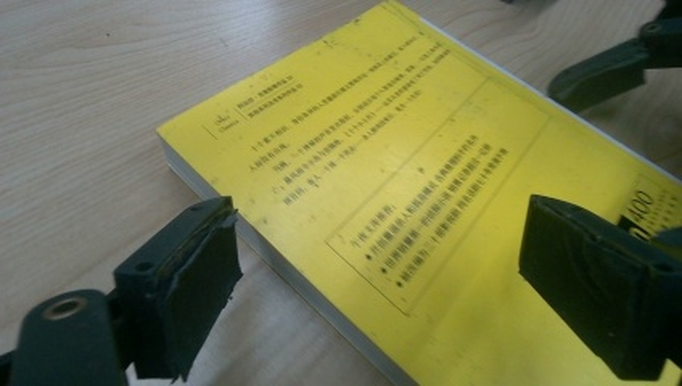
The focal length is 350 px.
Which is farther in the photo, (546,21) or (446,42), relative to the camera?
(546,21)

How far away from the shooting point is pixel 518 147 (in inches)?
5.67

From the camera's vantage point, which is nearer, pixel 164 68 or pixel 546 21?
pixel 164 68

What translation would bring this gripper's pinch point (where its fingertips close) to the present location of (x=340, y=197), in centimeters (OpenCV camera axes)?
(-1.0, -0.6, 0.9)

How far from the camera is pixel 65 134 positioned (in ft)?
0.462

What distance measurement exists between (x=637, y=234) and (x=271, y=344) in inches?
5.05

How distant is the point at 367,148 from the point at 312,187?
2.7cm

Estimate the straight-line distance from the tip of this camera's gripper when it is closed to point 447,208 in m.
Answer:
0.025

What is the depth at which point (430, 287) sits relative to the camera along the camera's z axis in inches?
4.34

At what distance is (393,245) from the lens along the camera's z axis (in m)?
0.107

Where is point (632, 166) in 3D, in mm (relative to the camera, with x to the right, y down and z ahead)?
(123, -11, 146)

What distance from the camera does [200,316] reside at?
72 millimetres

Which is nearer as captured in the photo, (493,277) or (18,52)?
(493,277)

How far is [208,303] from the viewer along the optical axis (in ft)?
0.248

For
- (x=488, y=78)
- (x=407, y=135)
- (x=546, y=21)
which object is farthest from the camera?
(x=546, y=21)

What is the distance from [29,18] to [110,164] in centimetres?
10.0

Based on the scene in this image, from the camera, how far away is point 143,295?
2.36 inches

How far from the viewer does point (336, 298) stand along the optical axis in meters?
0.106

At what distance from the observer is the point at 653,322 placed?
0.061m

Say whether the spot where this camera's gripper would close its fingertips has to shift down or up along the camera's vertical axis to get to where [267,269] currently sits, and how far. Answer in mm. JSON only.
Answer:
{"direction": "down", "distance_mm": 20}

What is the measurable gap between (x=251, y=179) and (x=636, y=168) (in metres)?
0.157

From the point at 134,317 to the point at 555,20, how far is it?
11.22 inches

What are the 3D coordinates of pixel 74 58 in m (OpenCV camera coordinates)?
(-0.124, -0.062, 0.161)

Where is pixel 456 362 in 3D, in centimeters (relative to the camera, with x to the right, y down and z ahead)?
(3.3, 4.9, 10.1)

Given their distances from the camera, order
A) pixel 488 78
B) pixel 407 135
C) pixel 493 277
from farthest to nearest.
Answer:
pixel 488 78
pixel 407 135
pixel 493 277

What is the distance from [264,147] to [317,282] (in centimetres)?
5.3

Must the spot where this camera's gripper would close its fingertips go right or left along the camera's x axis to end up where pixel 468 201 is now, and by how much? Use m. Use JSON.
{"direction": "right", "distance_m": 0.034}
